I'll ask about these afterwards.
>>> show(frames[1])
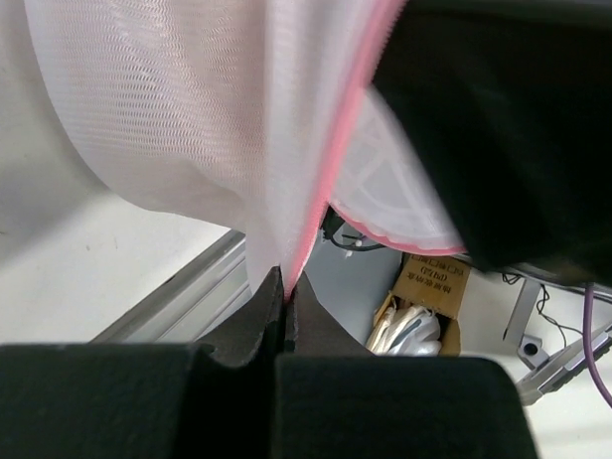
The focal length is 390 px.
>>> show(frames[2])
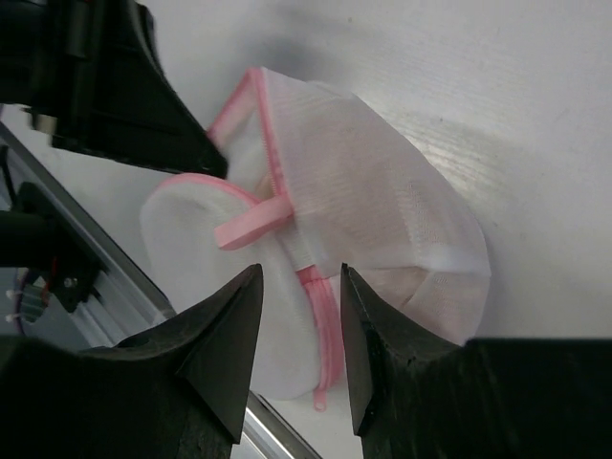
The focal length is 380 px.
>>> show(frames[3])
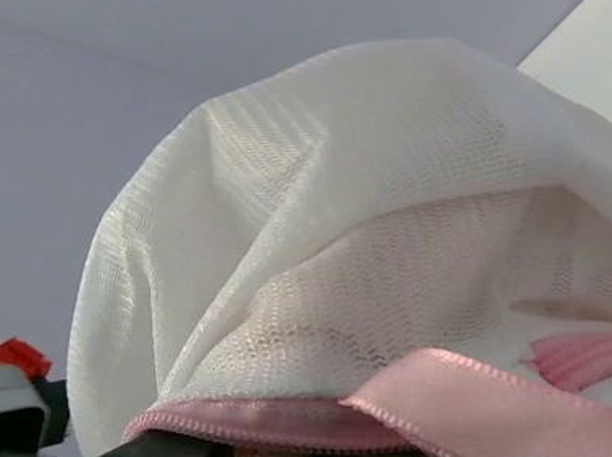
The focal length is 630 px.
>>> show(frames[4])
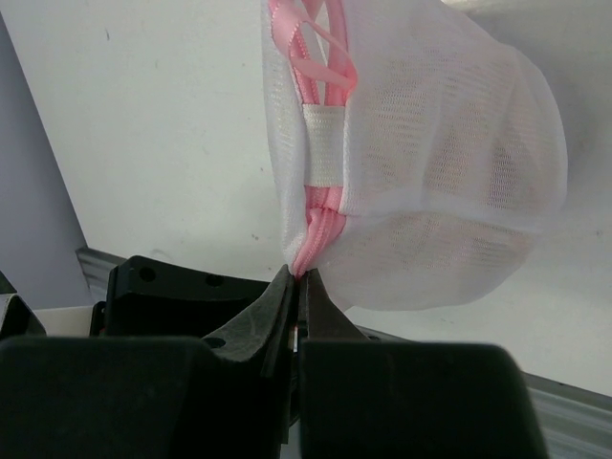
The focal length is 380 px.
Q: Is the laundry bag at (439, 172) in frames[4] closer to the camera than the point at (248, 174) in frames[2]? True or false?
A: true
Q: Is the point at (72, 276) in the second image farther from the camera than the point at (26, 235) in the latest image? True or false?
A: false
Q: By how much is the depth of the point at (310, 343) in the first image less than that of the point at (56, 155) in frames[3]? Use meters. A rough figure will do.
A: 0.69 m
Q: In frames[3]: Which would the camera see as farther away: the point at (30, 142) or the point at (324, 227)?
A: the point at (30, 142)
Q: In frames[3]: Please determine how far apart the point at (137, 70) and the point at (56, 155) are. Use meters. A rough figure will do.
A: about 0.16 m
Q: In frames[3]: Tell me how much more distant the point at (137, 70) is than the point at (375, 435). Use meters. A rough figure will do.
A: about 0.76 m
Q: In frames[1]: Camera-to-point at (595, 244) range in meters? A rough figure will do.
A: about 0.08 m
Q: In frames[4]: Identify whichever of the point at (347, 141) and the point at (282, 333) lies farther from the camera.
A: the point at (347, 141)
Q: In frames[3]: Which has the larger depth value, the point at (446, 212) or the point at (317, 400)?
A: the point at (446, 212)
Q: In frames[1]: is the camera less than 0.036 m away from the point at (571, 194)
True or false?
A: false
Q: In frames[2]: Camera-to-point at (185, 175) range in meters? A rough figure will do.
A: about 0.20 m
